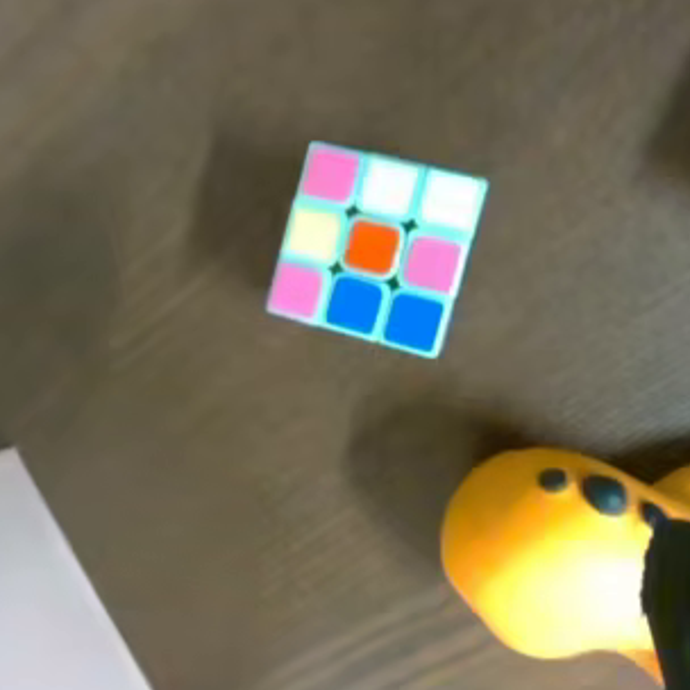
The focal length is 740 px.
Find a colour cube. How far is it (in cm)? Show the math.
Location: (386, 212)
Edge pixels: (288, 221), (461, 270)
Span in the image = √((461 − 288)² + (270 − 221)²) = 180 px
Real span ≈ 5.5 cm
Distance = focal length × real span ÷ span in the image = 740 × 5.5 ÷ 180 = 22.6 cm
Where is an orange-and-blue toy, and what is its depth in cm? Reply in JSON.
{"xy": [554, 518], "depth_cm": 20.7}
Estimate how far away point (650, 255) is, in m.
0.257
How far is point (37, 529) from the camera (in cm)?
31.1
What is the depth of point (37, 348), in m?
0.323
